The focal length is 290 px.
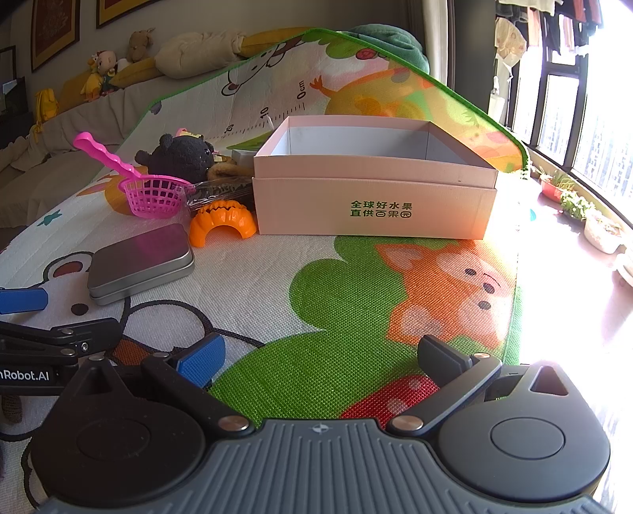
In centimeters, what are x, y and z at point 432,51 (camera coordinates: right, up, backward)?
(31.5, 59.7, -61.6)

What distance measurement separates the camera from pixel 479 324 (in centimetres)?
16.6

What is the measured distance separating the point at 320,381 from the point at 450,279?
0.405 ft

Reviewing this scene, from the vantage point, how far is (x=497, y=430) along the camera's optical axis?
4.8 cm

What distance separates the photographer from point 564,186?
5.588 ft

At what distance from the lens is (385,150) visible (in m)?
0.38

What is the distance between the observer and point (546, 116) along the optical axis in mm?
2065

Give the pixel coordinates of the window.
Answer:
(570,119)

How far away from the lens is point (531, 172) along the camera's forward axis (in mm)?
2079

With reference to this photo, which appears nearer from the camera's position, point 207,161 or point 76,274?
point 76,274

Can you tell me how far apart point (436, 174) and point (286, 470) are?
0.22 metres

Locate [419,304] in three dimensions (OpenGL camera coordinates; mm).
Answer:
(65, -24, -182)

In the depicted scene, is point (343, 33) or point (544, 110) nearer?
point (343, 33)

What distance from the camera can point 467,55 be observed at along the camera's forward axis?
0.79 metres

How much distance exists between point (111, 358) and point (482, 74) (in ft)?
4.27

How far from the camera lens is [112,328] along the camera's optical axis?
0.14 metres

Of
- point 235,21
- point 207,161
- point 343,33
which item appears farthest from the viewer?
point 235,21

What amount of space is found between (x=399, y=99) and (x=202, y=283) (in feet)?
1.44
